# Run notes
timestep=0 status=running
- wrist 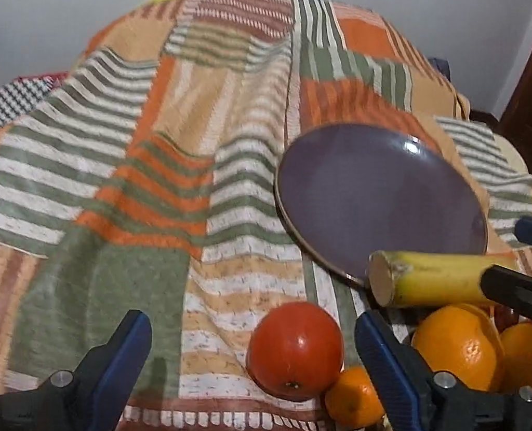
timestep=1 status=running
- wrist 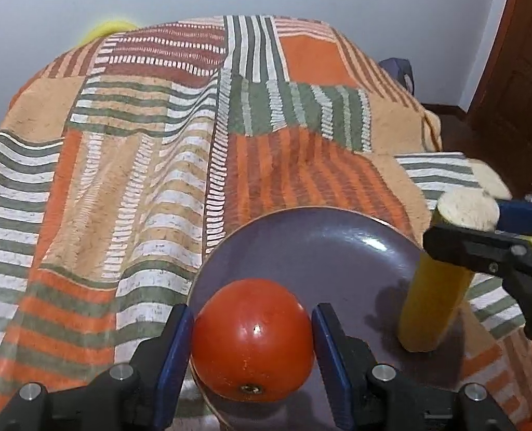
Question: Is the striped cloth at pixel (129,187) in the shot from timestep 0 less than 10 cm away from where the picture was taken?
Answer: No

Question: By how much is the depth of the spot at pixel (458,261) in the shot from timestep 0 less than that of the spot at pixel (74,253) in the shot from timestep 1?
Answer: 4.6 cm

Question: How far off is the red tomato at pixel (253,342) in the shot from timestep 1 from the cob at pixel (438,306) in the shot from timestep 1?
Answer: 11.5 cm

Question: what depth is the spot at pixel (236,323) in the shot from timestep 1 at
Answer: 9.8 cm

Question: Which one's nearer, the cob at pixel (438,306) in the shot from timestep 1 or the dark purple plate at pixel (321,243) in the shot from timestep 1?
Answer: The cob

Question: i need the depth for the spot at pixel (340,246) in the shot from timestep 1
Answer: 24.3 cm

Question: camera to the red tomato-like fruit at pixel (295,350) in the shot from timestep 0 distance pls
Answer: 13.2 cm

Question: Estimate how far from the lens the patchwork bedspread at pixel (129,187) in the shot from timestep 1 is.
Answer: 28.4 cm

